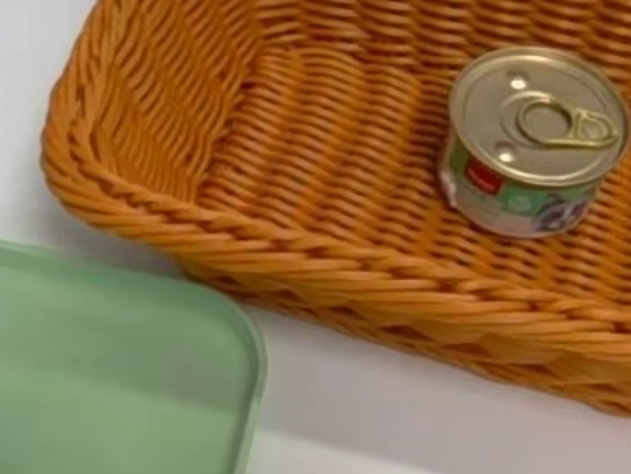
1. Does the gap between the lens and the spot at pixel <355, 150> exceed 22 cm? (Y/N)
Y
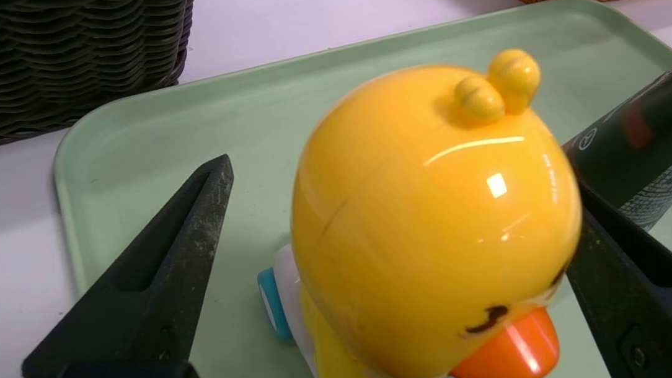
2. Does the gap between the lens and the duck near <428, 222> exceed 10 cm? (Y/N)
N
